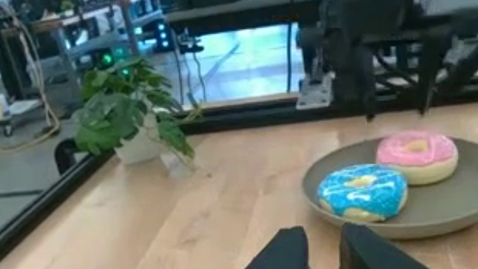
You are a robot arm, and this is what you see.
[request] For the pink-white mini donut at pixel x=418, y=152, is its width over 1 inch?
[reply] yes
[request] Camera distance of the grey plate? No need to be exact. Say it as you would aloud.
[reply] eighteen inches
